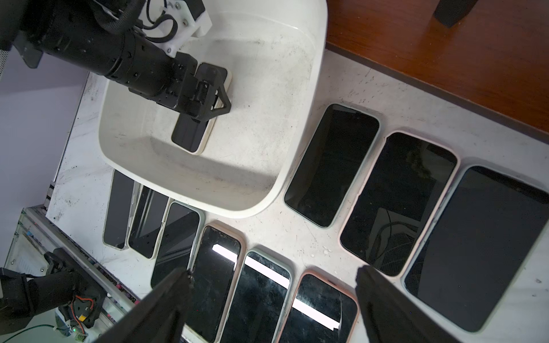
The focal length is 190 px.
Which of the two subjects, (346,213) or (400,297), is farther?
(346,213)

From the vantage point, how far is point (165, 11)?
0.819 feet

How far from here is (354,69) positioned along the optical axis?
267 millimetres

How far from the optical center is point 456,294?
0.20m

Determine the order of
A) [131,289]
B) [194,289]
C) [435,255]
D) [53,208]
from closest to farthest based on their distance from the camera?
[435,255] → [194,289] → [131,289] → [53,208]

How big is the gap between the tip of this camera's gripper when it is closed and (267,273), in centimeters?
19.1

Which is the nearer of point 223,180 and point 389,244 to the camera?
point 389,244

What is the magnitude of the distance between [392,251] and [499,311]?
0.10 metres

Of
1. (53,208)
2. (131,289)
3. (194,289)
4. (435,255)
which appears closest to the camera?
(435,255)

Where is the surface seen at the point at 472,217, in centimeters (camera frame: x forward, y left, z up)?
(20.3, -21.3, -4.9)

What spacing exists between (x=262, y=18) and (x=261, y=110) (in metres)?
0.13

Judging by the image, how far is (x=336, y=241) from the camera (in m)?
0.25

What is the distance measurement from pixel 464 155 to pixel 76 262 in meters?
0.71

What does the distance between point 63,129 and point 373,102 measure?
79.5cm

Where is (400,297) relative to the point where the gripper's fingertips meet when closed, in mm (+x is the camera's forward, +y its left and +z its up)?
(-29, -44, 9)

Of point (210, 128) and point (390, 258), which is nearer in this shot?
point (390, 258)

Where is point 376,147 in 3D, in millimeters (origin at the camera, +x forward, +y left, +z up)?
(242, -133, 23)

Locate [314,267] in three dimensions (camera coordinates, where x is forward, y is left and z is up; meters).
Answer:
(0.255, -0.058, -0.123)

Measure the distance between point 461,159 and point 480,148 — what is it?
20mm

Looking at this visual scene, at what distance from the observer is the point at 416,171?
222 mm

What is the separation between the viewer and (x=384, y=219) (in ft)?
0.75

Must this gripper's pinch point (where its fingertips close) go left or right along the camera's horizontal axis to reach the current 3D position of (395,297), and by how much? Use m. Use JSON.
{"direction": "right", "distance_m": 0.043}

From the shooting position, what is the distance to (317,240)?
25.8 centimetres

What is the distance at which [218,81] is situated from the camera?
27.4 cm

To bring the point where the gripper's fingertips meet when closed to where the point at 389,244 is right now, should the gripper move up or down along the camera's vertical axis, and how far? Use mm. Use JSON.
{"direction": "down", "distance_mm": 33}

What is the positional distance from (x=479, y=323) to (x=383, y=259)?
0.315 feet

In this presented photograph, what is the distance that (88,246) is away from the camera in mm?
422
